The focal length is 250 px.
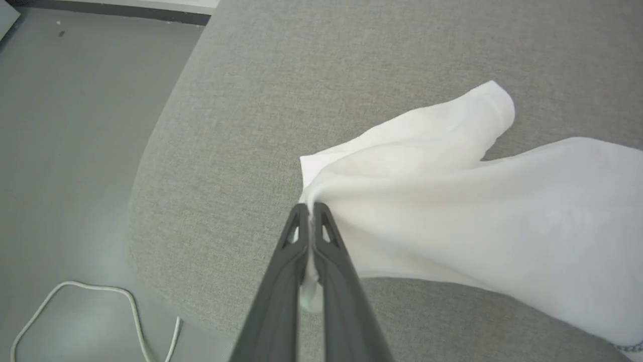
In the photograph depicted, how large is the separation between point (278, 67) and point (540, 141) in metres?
0.225

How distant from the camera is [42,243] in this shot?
22.39 inches

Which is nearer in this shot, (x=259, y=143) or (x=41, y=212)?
(x=259, y=143)

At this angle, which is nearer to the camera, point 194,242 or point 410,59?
point 194,242

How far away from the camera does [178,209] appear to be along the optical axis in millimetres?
199

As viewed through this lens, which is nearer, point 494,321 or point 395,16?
point 494,321

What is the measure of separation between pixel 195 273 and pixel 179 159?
0.323ft

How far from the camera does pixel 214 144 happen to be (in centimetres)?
21.5

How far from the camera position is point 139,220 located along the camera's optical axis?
20.4cm

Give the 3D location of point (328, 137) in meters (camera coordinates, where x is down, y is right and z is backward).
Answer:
(-0.031, 0.007, -0.201)

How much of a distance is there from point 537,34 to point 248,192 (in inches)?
11.45

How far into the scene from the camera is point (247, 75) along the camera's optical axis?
239 millimetres

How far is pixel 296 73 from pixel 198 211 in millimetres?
148

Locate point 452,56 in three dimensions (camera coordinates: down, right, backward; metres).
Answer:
(-0.105, 0.116, -0.213)

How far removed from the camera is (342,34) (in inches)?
9.43

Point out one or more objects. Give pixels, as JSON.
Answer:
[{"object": "garment", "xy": [452, 211]}]

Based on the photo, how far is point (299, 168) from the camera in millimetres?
195

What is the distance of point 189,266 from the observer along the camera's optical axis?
0.600ft
